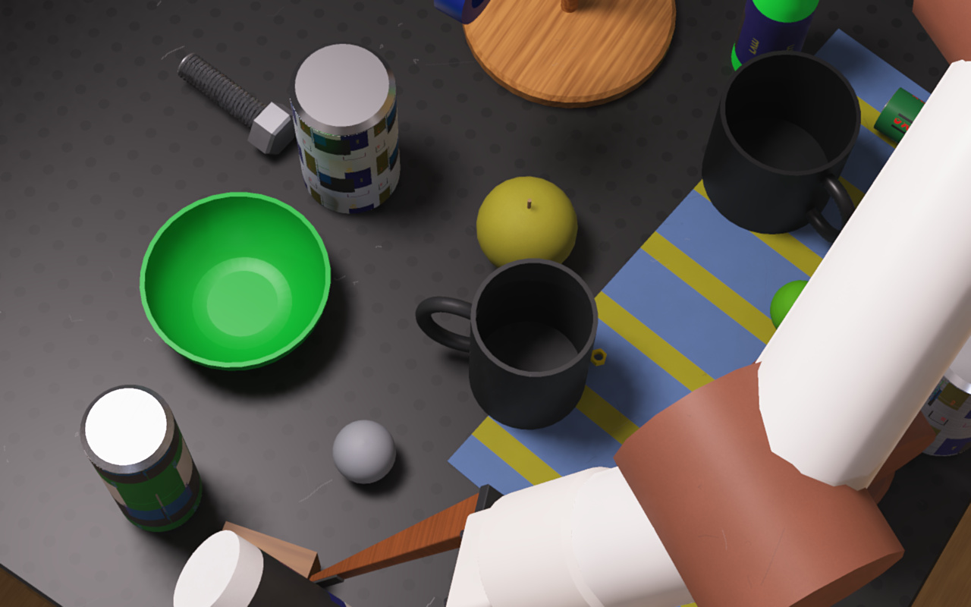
3D dist the point at (518,69) to the can at (346,126): 185mm.
distance camera to the point at (813,542): 652mm.
the ball at (364,451) depth (from camera): 1105mm.
more distant of the point at (250,584) / the bolt at (241,105): The bolt at (241,105).
true distance the ball at (364,451) to the mug at (784,133): 372mm.
distance from the point at (250,584) to the bolt at (241,105): 465mm.
the mug at (784,133) camera depth: 1233mm.
